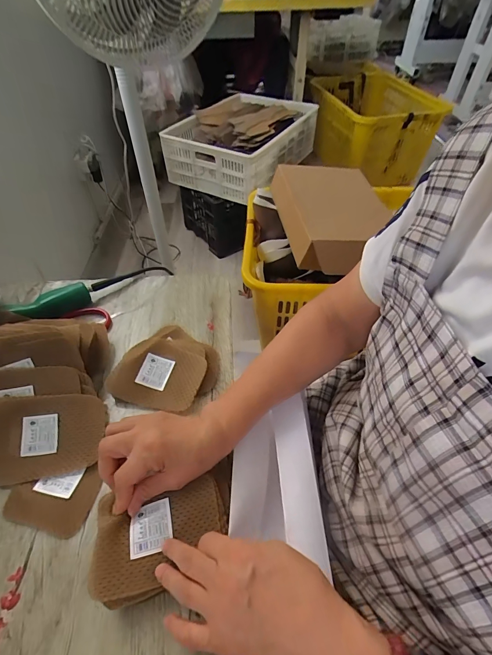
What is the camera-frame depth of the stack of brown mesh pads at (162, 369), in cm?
48.5
